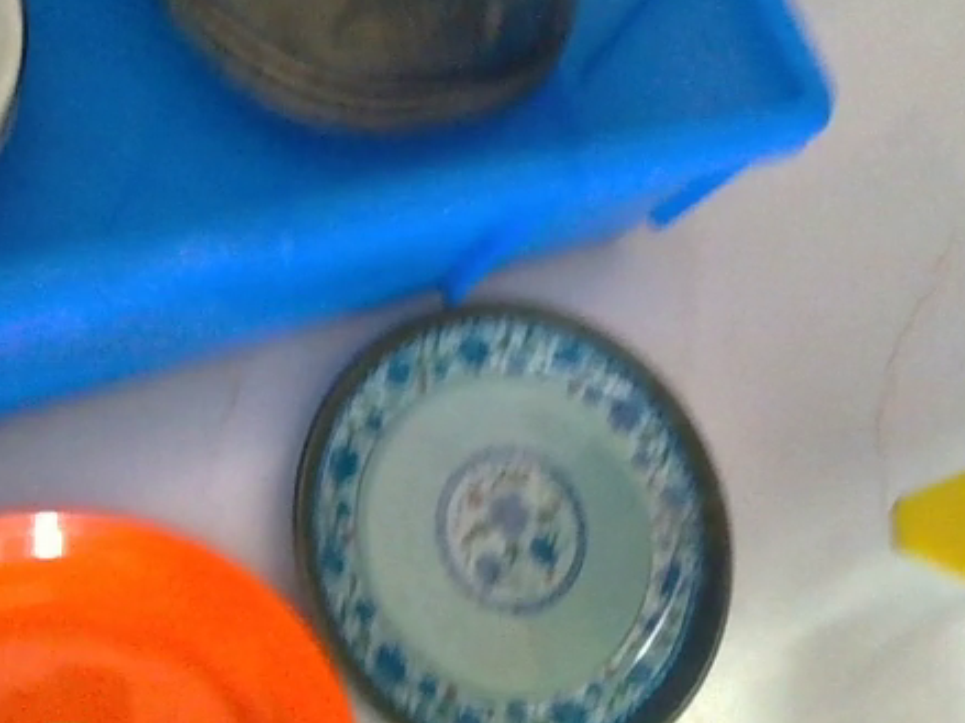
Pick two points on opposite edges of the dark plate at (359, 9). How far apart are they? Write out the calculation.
Actual span ~ 12.7 cm
Edge pixels: (181, 27), (570, 27)
Span in the image = 570 - 181 = 389 px
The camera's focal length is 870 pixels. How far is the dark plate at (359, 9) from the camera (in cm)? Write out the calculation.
Depth = focal length * actual span / span in the image = 870 * 12.7 / 389 = 28.4 cm
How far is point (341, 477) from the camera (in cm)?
25.4
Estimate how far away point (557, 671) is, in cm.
27.3
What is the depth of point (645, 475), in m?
0.306
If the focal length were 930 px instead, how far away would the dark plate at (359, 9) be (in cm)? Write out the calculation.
Depth = focal length * actual span / span in the image = 930 * 12.7 / 389 = 30.4 cm
